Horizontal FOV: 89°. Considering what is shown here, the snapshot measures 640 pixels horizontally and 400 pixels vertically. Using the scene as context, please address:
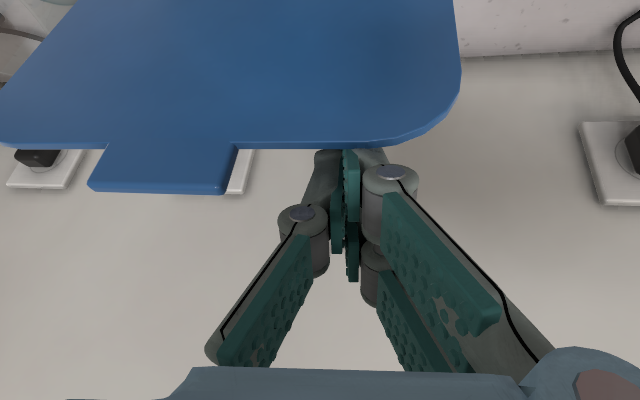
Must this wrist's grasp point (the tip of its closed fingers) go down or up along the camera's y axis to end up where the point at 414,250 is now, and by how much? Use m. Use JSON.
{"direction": "down", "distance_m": 0.017}

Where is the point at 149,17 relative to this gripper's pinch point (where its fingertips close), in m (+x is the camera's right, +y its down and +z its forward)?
(-0.093, -0.083, 0.029)

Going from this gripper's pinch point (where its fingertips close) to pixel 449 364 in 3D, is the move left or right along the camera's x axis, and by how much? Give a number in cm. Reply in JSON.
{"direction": "right", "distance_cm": 1.8}

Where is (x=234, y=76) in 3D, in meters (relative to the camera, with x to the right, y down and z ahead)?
(-0.033, -0.047, 0.125)

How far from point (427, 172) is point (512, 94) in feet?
0.424

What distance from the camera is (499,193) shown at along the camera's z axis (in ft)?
0.952

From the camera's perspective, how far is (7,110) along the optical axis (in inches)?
5.43

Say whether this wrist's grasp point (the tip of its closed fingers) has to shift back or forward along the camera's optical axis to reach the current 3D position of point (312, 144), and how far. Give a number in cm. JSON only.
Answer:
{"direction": "back", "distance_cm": 2.7}

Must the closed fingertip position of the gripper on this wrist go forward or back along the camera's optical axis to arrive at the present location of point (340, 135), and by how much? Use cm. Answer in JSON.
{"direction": "back", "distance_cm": 2.8}

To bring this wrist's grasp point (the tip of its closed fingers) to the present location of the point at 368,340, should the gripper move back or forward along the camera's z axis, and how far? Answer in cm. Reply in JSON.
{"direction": "forward", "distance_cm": 12.3}

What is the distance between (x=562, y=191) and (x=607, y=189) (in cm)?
3.0

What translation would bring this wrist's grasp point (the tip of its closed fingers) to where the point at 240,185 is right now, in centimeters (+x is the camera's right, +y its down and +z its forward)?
(-9.0, -0.8, 20.0)

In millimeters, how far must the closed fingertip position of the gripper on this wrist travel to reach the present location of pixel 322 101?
35

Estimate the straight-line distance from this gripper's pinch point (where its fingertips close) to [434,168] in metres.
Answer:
0.209

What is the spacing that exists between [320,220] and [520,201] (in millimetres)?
259

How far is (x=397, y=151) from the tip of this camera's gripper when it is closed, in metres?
0.214

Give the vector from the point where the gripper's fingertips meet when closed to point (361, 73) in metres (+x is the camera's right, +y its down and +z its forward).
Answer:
(0.005, -0.038, -0.016)

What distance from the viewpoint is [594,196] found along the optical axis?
27.5 cm

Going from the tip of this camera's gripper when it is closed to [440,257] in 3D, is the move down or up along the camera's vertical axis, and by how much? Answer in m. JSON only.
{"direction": "down", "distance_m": 0.017}

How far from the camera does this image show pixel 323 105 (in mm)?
109
